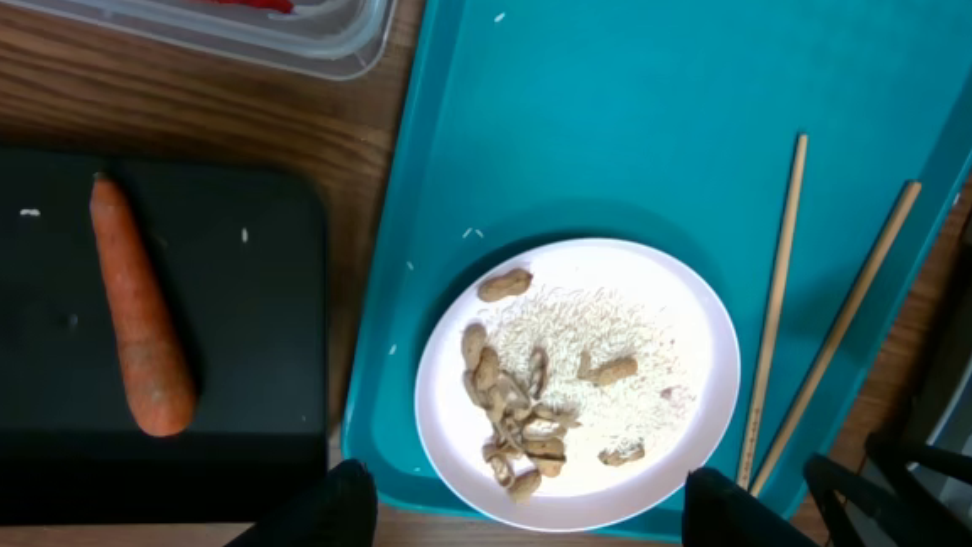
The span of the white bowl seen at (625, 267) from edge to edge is 19.0 centimetres.
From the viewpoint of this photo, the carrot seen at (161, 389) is 26.5 centimetres away.
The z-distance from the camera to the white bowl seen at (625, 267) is 30.3 centimetres.
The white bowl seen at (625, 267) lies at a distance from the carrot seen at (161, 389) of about 24.3 centimetres.
